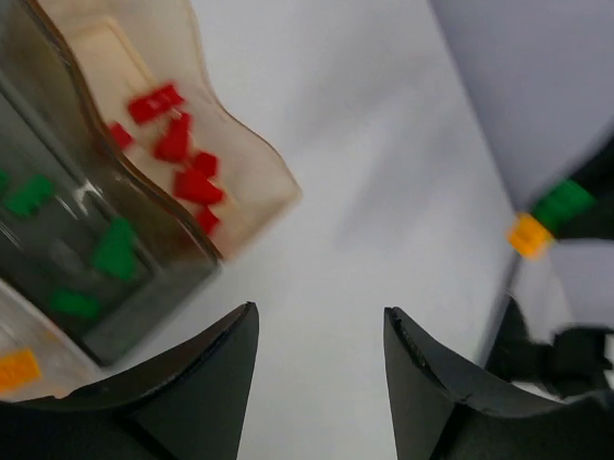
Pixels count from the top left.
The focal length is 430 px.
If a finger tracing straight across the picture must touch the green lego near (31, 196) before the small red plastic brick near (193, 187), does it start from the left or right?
Left
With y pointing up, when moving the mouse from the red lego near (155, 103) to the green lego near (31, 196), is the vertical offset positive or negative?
Negative
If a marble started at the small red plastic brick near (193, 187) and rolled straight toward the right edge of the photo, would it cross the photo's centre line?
Yes
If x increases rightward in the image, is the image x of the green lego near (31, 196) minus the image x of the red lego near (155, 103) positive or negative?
Negative
